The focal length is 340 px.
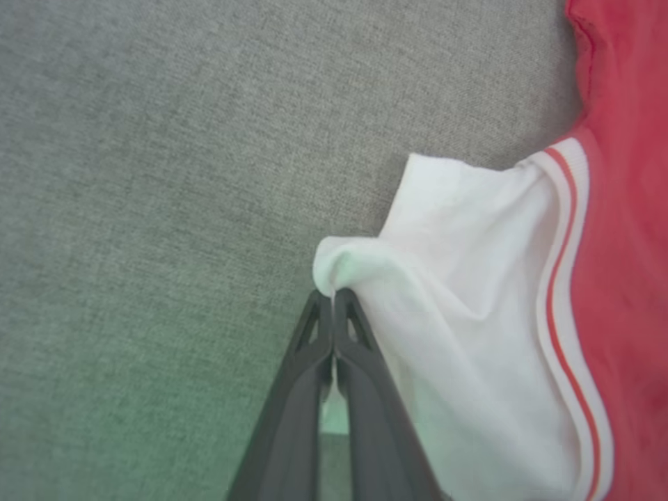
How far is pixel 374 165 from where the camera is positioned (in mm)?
112

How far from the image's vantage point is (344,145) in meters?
0.11

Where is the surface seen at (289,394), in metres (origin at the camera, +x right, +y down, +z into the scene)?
(-0.008, 0.027, 0.065)

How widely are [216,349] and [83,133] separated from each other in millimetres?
70

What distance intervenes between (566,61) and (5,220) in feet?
0.68

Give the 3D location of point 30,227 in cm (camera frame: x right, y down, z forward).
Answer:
(-7.9, -0.6, 8.7)

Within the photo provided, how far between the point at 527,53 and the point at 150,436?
0.19 m

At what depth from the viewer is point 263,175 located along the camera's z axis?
4.02 inches

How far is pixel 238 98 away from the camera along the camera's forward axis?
10.1 cm

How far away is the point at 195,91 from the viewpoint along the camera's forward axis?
9.7 centimetres

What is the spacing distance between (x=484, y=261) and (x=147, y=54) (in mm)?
120

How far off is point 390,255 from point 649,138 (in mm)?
127

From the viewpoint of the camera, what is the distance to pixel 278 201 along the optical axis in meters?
0.10

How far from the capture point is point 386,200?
112mm

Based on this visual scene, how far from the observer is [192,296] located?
3.84 inches

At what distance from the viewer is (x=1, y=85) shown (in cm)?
8.5

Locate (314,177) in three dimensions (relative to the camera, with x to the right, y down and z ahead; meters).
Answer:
(-0.006, -0.023, 0.106)

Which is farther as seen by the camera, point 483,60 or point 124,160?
point 483,60

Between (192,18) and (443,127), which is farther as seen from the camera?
(443,127)

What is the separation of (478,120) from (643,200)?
0.248 ft
